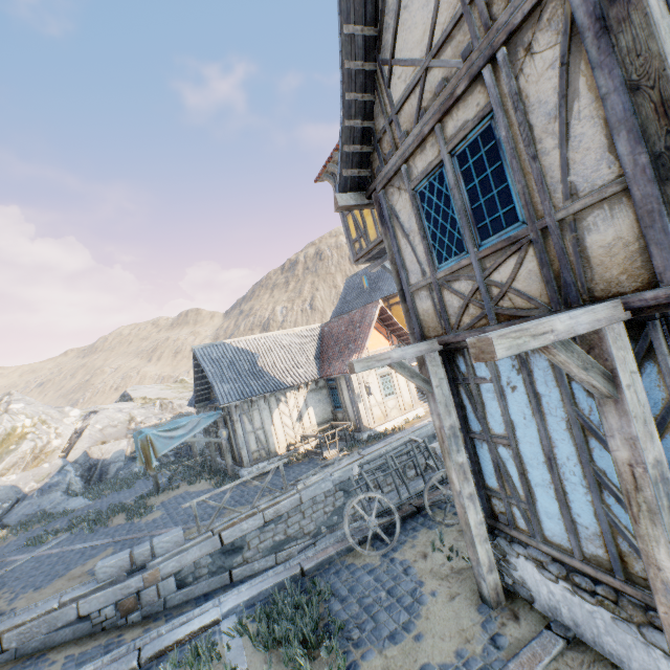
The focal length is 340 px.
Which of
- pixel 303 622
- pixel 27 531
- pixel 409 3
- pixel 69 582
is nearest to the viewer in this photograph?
pixel 409 3

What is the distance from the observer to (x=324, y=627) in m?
5.48

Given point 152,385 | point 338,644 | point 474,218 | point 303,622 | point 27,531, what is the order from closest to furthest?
point 474,218, point 338,644, point 303,622, point 27,531, point 152,385

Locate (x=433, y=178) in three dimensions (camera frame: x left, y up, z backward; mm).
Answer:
(-1391, 2201, -4711)

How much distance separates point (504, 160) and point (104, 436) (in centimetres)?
2973

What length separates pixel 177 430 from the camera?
14.1 meters

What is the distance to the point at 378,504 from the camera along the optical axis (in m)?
8.05

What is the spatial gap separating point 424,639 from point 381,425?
11731mm

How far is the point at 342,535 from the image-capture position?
8.00 meters

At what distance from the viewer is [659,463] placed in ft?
9.12

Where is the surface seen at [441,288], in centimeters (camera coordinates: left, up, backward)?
(-160, 70, -505)

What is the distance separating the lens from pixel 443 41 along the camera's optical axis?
4.07 m

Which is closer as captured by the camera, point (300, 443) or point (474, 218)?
point (474, 218)

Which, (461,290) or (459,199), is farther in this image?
(461,290)

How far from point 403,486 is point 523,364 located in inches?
222

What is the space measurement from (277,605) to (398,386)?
1269 centimetres

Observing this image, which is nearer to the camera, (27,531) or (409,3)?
(409,3)

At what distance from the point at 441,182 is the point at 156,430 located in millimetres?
13973

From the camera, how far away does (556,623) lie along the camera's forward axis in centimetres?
448

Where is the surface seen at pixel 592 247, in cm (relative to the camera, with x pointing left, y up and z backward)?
(-235, 80, -306)

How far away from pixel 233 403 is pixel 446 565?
11.3 meters

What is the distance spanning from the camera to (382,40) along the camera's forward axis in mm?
5129

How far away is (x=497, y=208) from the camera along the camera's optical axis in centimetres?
388
